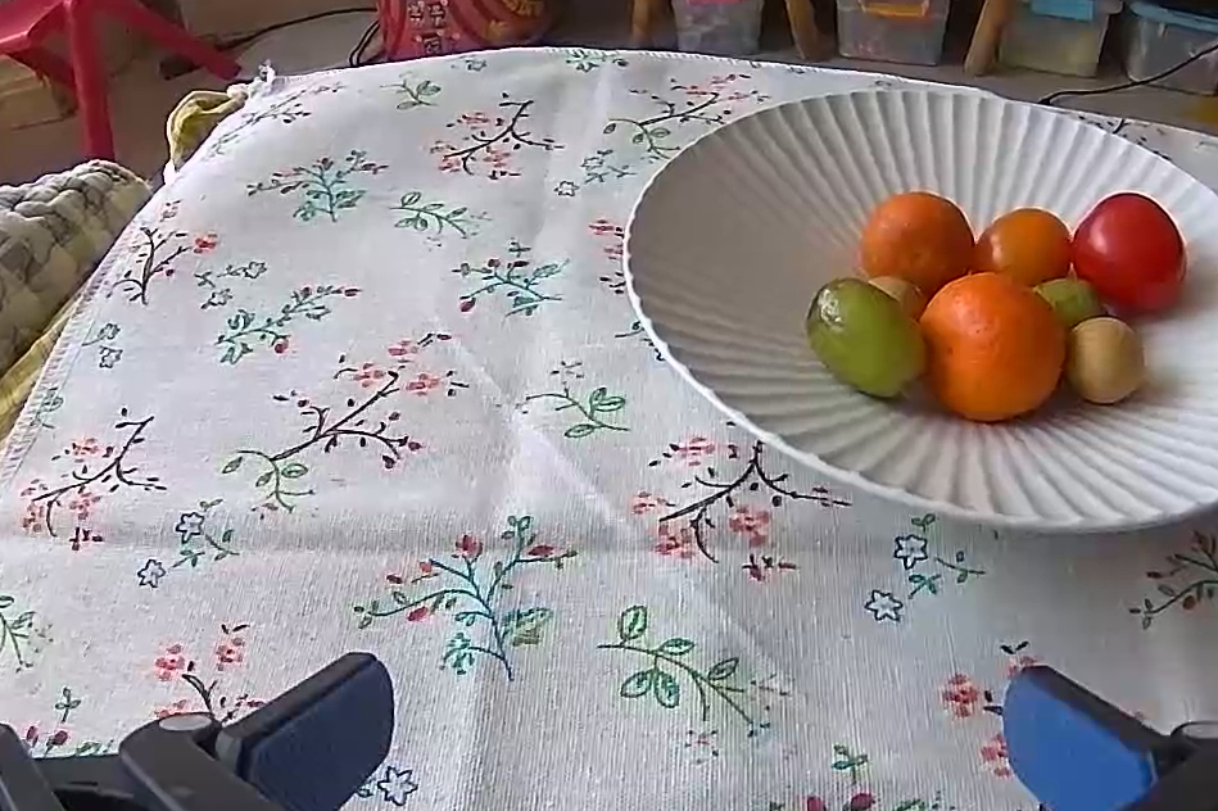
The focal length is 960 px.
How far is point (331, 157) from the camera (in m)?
0.37
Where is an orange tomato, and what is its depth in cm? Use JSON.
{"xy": [1024, 244], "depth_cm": 28.8}
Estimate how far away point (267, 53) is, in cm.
130.5
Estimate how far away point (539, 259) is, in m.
0.33
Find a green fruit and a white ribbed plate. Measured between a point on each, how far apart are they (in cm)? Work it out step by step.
Green fruit: pixel (868, 343), depth ≈ 25.1 cm
White ribbed plate: pixel (754, 216), depth ≈ 30.8 cm
Gap across the image ≈ 5.5 cm
Depth gap = 30.8 - 25.1 = 5.7 cm
Straight-line distance = √(gap across the image² + depth gap²) = √(5.5² + 5.7²) = 7.9 cm
